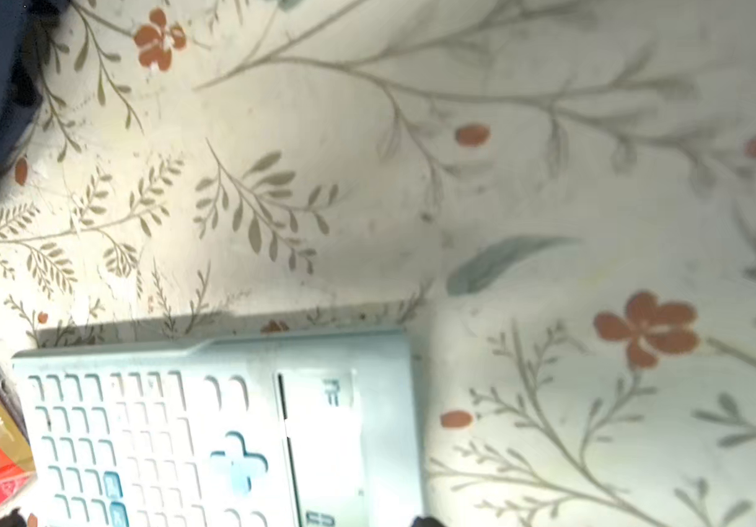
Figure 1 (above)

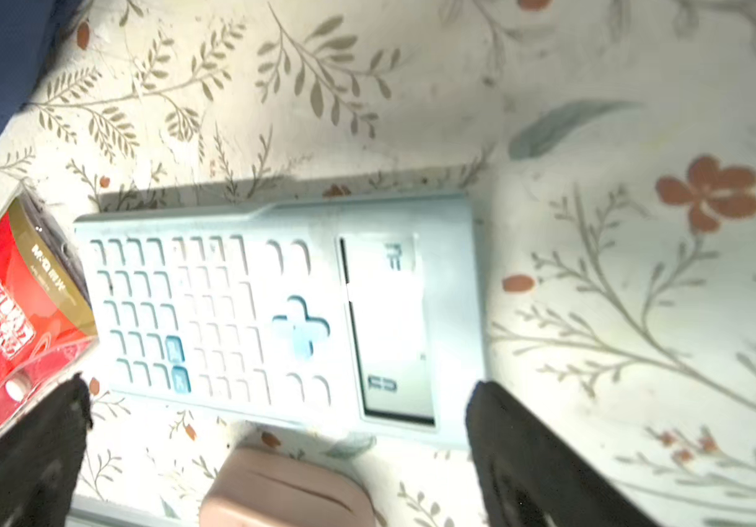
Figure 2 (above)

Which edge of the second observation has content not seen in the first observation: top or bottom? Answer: Bottom.
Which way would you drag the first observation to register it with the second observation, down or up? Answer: Up.
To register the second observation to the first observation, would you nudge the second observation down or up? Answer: Down.
